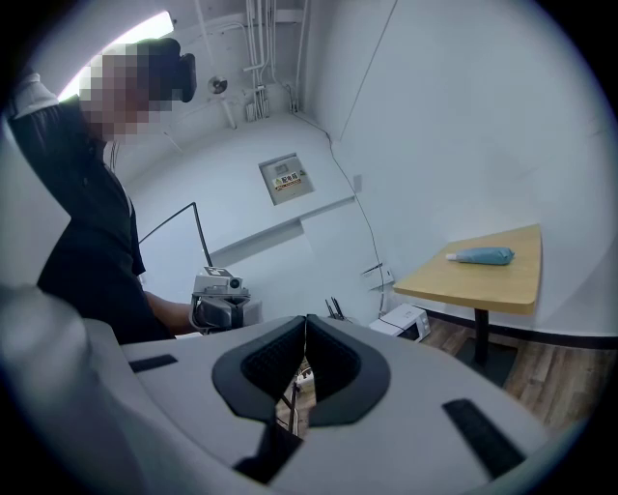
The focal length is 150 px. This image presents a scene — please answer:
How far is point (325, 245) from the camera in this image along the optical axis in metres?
1.495

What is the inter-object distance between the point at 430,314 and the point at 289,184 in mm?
1991

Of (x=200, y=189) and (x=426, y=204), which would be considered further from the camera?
(x=200, y=189)

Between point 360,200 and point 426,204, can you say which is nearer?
point 426,204

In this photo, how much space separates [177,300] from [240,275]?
27.09 inches

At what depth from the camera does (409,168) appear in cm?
88.5

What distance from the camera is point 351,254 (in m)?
1.510

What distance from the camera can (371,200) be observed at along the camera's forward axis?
1.446 m

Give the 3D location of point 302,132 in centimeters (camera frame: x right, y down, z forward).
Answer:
(-8.2, -145.0, 161.3)

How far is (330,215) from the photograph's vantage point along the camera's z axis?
1.534m

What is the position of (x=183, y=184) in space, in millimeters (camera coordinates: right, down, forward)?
(-1537, -749, 1388)

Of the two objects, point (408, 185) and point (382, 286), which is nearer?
point (408, 185)

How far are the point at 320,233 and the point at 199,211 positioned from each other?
4.455 feet

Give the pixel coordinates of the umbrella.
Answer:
(481, 254)

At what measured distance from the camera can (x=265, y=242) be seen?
4.930ft

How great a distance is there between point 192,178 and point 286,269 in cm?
159.3

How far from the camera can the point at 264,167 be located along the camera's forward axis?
60.45 inches

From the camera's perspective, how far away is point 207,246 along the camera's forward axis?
133.3 cm
